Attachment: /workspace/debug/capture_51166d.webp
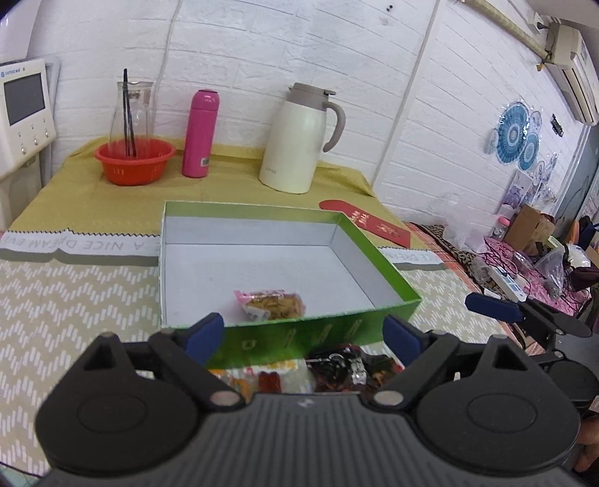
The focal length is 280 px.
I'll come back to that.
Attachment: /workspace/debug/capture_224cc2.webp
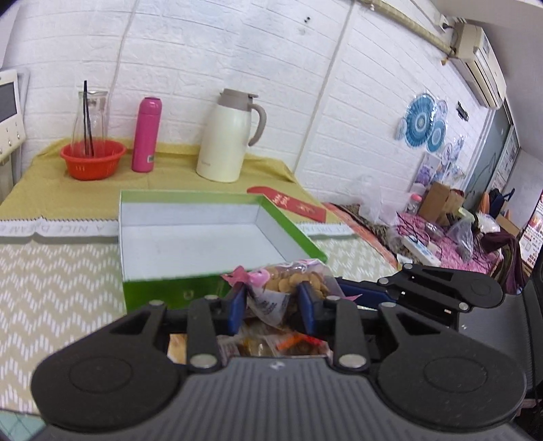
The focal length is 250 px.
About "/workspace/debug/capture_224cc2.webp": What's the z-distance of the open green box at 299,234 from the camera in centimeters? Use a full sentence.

Relative to the camera, the open green box at 299,234 sits at a depth of 41.4 centimeters.

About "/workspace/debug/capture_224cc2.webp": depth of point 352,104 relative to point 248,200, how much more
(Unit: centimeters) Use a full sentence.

Taking point 248,200 as the reference, point 352,104 is farther away by 39.2 centimeters.

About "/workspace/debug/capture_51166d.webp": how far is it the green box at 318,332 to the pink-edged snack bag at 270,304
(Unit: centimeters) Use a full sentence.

Measured point to point, the green box at 318,332 and the pink-edged snack bag at 270,304 are 5.4 centimeters apart.

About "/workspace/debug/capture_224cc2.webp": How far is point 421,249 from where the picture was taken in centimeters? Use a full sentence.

By my estimate, point 421,249 is 85.2 centimeters from the camera.

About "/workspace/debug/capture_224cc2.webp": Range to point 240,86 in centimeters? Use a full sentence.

In camera coordinates, point 240,86 has a depth of 68.4 centimeters.

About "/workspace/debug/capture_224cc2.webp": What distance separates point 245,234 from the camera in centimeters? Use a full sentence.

Point 245,234 sits 48.4 centimeters from the camera.

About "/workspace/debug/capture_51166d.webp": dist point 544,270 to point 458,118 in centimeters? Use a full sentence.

Between point 544,270 and point 458,118, the distance is 87.2 centimeters.

